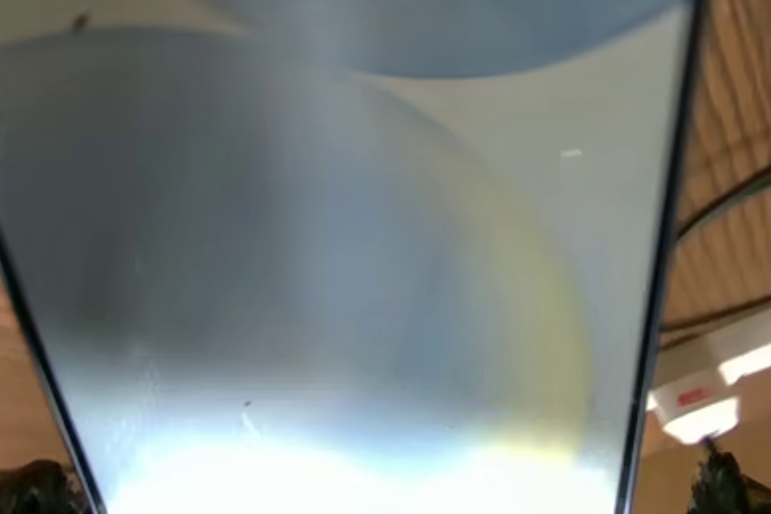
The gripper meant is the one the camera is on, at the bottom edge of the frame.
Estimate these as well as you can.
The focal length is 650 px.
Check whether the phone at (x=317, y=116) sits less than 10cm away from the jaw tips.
Yes
